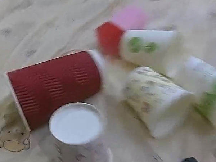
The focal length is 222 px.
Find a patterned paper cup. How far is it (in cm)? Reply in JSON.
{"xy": [81, 144], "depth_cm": 19.9}
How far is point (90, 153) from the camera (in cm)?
20.8
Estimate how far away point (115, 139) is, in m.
0.27
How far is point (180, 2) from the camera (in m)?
0.45
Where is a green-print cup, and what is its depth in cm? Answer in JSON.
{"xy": [149, 47], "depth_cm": 30.0}
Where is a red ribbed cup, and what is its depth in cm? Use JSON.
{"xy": [57, 85], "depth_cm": 27.7}
